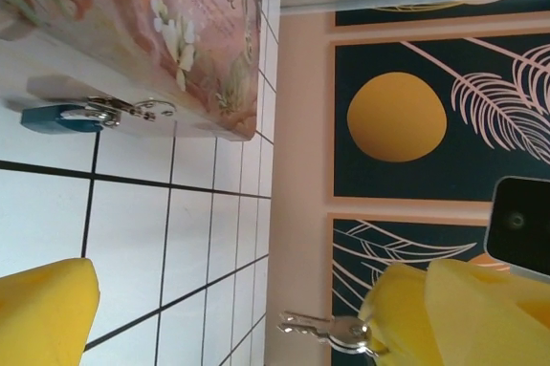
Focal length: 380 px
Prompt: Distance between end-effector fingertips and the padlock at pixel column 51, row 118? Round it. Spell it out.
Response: eleven centimetres

